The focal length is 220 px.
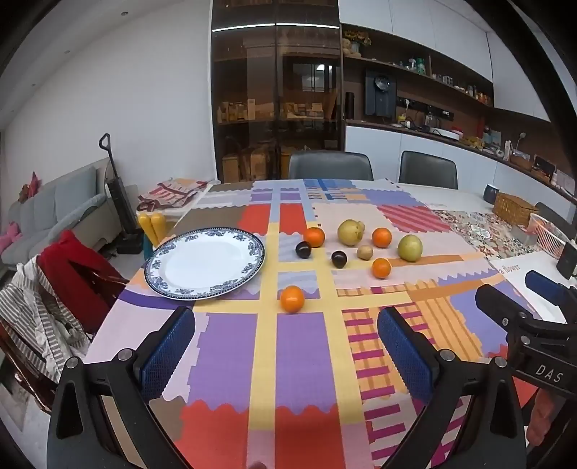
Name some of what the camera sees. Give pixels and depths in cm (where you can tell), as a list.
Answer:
- patchwork tablecloth [296, 361]: 22.1 cm
- red garment [72, 281]

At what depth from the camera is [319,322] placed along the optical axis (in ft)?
0.88

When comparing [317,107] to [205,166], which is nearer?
[317,107]

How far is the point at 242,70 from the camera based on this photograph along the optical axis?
3.721ft

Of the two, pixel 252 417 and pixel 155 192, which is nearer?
pixel 252 417

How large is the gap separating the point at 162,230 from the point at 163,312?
114.0 centimetres

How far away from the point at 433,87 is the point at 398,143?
37.21 inches

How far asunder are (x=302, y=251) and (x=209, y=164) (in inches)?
61.67

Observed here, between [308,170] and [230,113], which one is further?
[230,113]

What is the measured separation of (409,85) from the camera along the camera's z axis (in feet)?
4.23

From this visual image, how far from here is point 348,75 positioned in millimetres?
1301

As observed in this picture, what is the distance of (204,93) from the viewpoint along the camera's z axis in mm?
1330

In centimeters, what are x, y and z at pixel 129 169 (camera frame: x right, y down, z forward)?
(-143.4, -69.3, 157.5)

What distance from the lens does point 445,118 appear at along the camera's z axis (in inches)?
54.48

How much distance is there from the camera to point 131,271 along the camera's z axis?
4.890 ft

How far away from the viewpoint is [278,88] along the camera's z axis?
1.12 meters

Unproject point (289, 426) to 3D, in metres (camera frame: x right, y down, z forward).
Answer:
(0.004, 0.169, 0.156)

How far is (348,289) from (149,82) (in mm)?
2068
